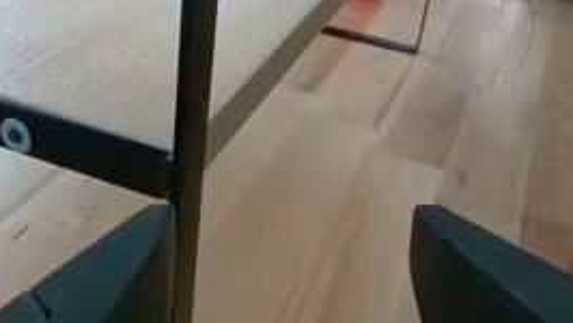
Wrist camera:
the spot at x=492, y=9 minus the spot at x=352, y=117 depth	18 cm
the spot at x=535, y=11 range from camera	61 cm
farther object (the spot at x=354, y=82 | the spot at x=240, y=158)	The spot at x=354, y=82
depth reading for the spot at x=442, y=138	42 cm
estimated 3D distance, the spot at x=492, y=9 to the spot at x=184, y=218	54 cm
